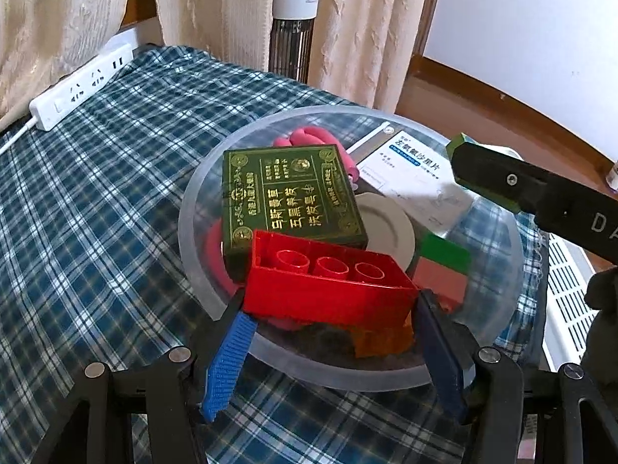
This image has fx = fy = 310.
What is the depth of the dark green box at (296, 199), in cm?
15.4
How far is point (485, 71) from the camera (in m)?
2.039
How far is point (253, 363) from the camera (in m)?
0.147
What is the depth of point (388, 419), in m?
0.134
